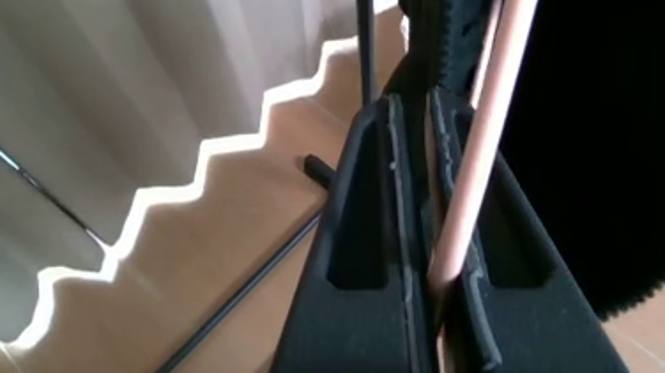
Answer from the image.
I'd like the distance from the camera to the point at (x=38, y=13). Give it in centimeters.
79.5 centimeters.
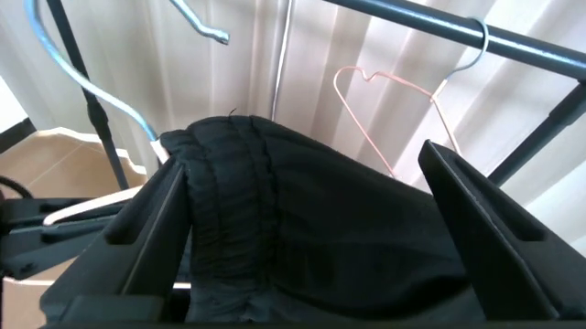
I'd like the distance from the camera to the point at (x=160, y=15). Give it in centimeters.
79.2 centimeters.
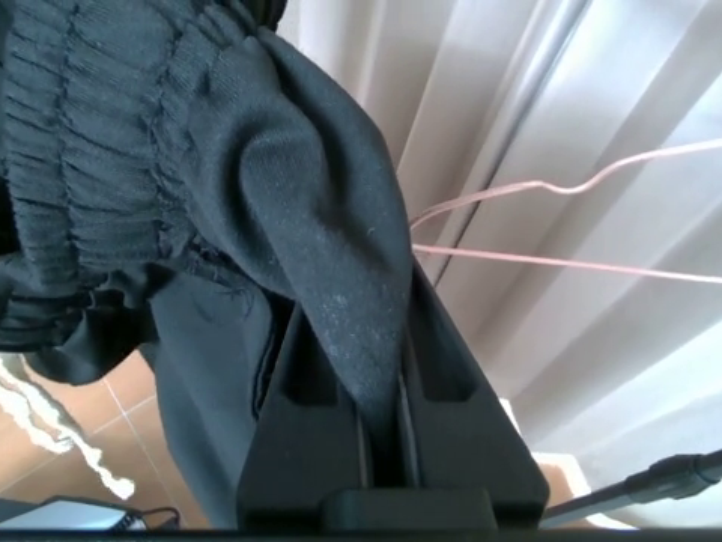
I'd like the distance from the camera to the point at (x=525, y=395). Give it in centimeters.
125.6 centimeters.
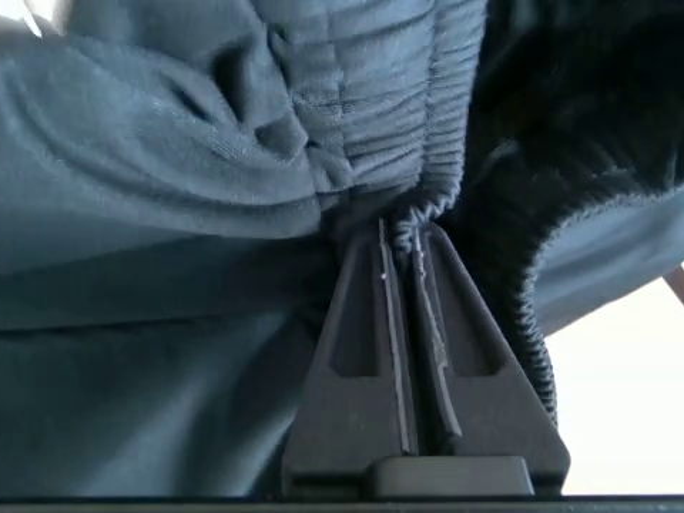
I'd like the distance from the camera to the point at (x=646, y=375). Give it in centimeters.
134.1 centimeters.
